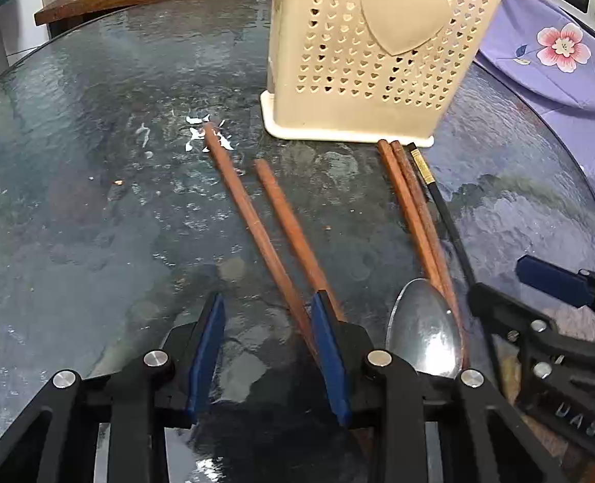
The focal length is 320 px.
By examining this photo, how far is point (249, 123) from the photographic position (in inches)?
8.20

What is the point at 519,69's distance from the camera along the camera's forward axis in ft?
1.758

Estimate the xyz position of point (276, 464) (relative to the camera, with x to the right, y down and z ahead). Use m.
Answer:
(-0.006, 0.086, 0.099)

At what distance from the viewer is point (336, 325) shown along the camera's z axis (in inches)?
3.80

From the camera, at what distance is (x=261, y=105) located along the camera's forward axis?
8.78 inches

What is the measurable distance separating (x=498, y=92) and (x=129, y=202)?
0.506m

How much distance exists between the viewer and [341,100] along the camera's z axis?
18.3 cm

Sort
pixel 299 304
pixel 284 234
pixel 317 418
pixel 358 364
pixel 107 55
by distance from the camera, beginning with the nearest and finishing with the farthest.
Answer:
pixel 358 364 → pixel 317 418 → pixel 299 304 → pixel 284 234 → pixel 107 55

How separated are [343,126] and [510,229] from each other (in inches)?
5.72

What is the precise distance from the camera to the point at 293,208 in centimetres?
17.0

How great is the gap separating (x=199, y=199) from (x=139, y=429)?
0.425 feet

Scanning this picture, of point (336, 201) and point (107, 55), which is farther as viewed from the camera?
point (107, 55)

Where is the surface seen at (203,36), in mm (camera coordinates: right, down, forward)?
(-106, -240, 300)

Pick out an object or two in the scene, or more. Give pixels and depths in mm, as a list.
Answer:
- cream holder (378, 33): 142 mm
- spoon (424, 330): 117 mm

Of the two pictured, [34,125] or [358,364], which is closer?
[358,364]

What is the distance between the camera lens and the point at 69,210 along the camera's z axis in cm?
14.3

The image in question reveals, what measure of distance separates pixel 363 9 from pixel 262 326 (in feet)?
0.538

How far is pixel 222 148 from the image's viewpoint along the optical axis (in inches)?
7.13
